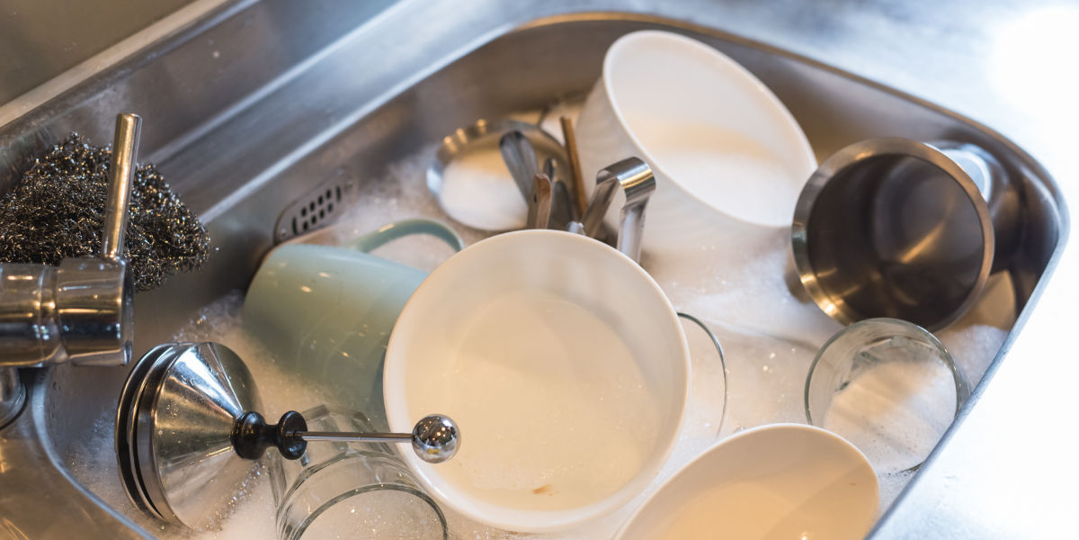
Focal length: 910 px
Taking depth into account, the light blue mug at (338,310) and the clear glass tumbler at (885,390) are twenty-seven centimetres apart.
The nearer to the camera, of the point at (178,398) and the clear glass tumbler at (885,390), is the point at (178,398).
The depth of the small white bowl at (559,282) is forty-two centimetres.
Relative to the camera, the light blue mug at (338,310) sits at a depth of forty-three centimetres.
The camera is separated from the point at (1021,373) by forty centimetres.
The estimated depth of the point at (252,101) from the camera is fifty-two centimetres.
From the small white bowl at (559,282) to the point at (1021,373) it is twenty-one centimetres.
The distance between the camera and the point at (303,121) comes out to fifty-two centimetres.
